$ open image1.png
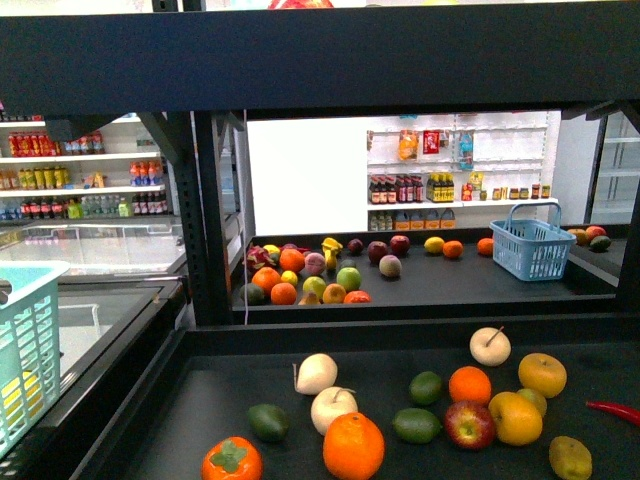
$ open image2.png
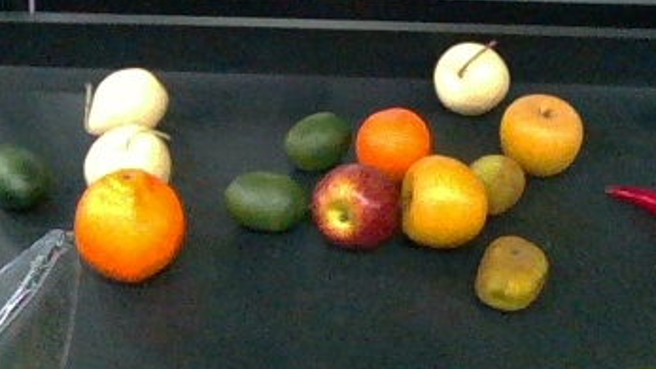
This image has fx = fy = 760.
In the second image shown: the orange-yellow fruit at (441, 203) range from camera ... 26.9 inches.
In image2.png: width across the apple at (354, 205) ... 3.2 inches.
